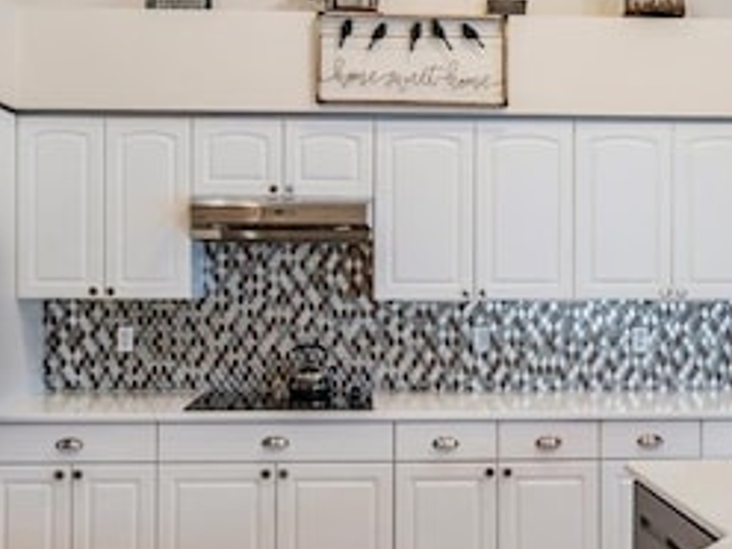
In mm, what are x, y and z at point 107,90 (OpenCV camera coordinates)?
(-1019, -730, 3374)

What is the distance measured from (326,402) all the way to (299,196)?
2.76 feet

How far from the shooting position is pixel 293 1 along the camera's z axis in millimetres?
3718

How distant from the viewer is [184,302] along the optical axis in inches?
147

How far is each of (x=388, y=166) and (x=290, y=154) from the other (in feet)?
1.31

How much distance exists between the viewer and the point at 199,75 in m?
3.38

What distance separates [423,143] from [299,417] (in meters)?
1.22

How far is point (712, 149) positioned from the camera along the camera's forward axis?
345 centimetres

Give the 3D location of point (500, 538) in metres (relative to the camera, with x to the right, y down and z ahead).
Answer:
(0.52, 1.02, 3.19)

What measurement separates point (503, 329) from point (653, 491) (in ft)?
5.58

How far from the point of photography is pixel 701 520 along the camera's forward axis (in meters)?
1.75

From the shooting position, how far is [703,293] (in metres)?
3.44

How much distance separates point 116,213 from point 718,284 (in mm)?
2491

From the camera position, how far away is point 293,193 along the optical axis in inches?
135

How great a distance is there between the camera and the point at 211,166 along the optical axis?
3.42 metres

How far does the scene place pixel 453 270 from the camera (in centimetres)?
343

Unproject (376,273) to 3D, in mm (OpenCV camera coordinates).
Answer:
(47, -4, 3429)

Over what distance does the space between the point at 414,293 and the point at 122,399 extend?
4.24 ft
